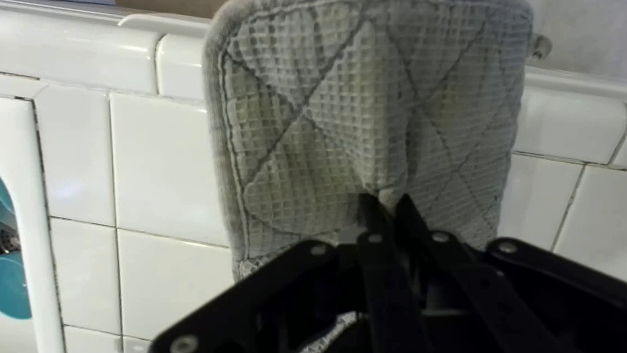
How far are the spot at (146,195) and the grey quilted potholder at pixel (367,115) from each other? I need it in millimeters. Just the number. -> 222
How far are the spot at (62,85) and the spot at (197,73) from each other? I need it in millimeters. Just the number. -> 104
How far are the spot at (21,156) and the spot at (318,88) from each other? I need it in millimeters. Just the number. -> 282
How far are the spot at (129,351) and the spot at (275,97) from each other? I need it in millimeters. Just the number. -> 328
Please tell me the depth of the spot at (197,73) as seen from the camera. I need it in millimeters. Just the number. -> 283
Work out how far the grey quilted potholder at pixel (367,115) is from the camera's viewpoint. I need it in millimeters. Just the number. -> 156
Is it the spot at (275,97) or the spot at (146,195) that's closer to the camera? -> spot at (275,97)
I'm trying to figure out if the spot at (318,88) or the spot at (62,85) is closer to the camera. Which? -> spot at (318,88)
